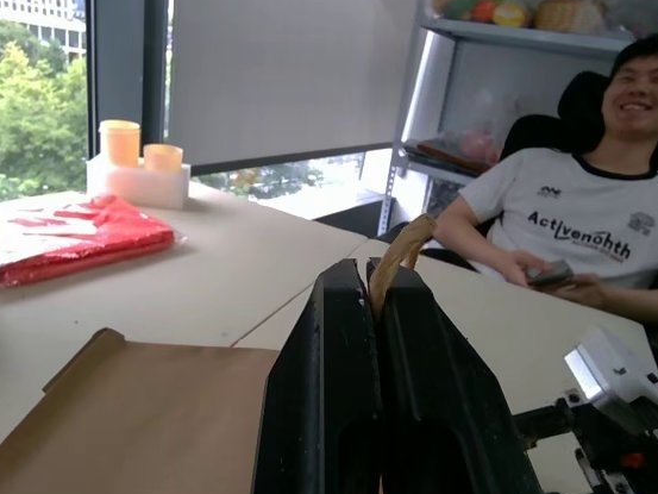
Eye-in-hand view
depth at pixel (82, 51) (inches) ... 41.4
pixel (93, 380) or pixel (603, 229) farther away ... pixel (603, 229)
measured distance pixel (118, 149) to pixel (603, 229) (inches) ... 34.8
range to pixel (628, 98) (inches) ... 35.5
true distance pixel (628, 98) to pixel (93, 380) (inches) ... 39.4
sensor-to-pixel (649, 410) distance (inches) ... 9.4
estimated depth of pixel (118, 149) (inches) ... 27.3
